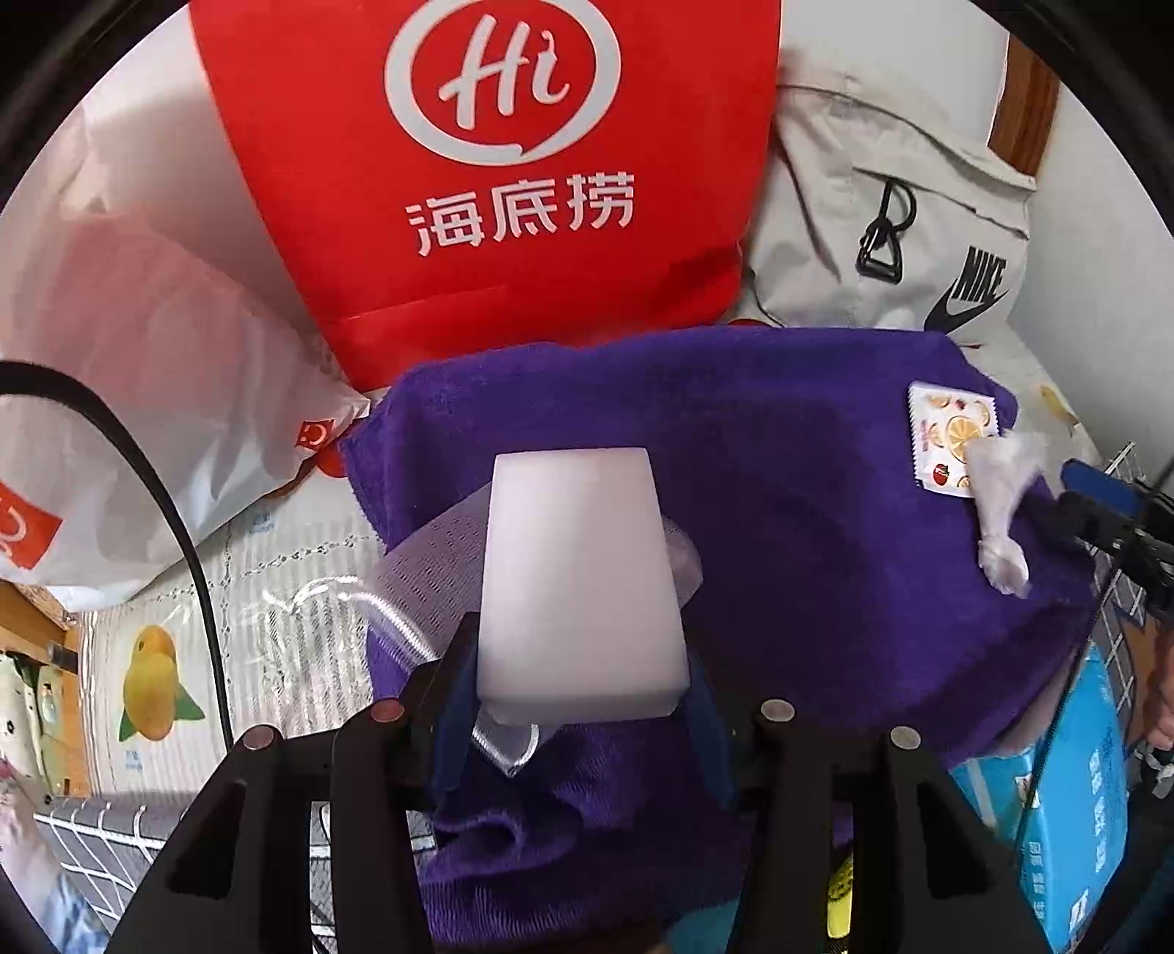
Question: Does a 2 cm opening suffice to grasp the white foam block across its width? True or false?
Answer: False

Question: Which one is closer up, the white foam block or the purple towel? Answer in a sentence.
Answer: The nearer to the camera, of the white foam block and the purple towel, is the white foam block.

